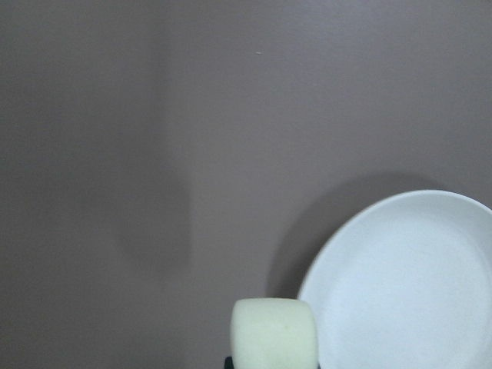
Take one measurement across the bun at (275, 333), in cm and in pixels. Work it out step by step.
Actual span ~ 3.1 cm
Opposite edges: (231, 333), (315, 333)
Span in the image = 315 - 231 = 84 px
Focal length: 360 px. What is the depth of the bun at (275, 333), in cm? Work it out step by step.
Depth = focal length * actual span / span in the image = 360 * 3.1 / 84 = 13.3 cm
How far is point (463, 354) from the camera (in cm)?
30.7
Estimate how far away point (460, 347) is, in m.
0.31
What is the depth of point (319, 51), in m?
0.27
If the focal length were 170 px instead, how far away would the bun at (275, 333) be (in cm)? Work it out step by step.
Depth = focal length * actual span / span in the image = 170 * 3.1 / 84 = 6.3 cm
